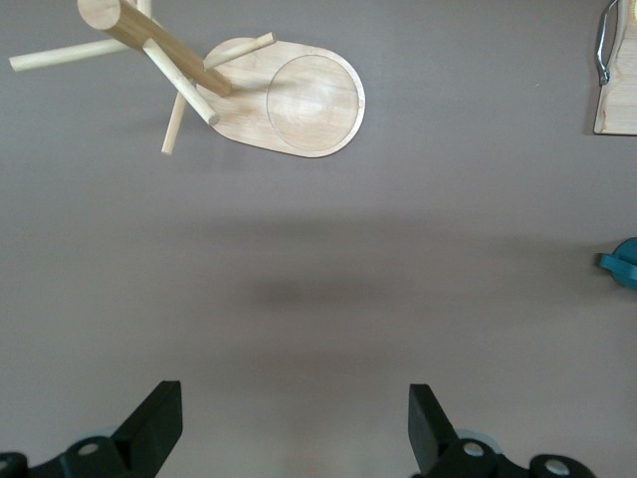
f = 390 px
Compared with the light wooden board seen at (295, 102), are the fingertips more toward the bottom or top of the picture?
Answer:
bottom
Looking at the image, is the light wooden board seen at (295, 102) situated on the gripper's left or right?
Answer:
left
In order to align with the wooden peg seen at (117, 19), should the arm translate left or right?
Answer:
left
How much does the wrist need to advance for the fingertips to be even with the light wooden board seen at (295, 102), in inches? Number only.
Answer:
14
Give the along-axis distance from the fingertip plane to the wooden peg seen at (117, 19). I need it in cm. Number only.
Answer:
7
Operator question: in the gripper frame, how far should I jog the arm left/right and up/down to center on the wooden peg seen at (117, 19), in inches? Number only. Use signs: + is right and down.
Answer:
-4, -7
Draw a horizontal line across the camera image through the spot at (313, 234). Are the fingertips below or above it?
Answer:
below
